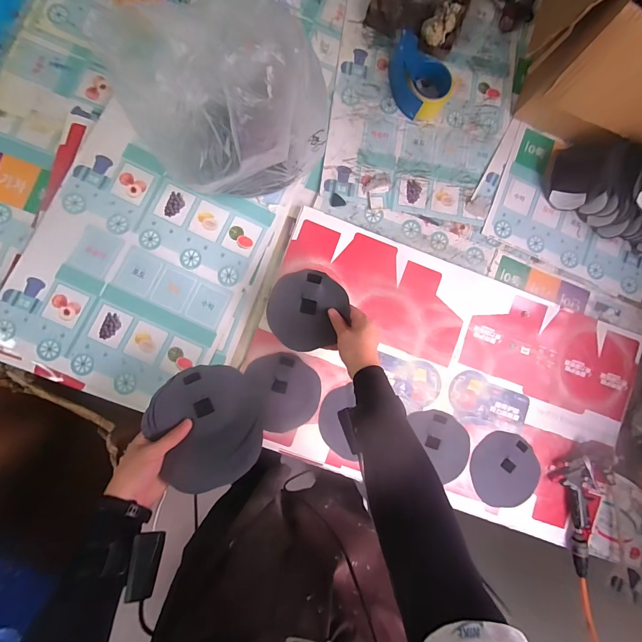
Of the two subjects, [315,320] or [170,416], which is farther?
[315,320]

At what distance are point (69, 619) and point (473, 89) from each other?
1.112 meters

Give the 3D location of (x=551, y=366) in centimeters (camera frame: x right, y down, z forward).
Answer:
(49.5, 9.7, 72.1)

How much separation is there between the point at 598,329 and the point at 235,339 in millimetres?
780

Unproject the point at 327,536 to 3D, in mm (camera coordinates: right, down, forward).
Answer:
(8, 302, 471)

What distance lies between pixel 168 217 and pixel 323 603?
0.662m

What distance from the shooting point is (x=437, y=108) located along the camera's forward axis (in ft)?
2.372

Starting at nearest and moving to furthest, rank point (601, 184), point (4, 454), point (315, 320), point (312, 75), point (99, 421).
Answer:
1. point (312, 75)
2. point (315, 320)
3. point (601, 184)
4. point (99, 421)
5. point (4, 454)

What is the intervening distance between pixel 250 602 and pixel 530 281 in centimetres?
76.0

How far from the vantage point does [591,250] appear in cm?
75.2

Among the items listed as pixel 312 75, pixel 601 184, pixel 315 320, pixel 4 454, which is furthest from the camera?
pixel 4 454

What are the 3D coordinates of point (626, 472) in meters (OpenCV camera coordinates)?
(0.633, 0.313, 0.695)

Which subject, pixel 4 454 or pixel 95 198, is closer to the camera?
pixel 95 198

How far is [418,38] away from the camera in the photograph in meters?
0.719

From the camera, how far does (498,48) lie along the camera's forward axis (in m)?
0.775

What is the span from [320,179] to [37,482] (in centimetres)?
130.4

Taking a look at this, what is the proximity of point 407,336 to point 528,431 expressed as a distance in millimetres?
330

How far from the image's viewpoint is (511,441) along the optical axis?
2.261ft

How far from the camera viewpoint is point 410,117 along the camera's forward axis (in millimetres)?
711

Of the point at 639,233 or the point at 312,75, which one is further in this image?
the point at 639,233

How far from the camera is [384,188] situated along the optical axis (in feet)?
2.294

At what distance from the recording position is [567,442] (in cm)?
72.1

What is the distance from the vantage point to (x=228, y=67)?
1.183ft
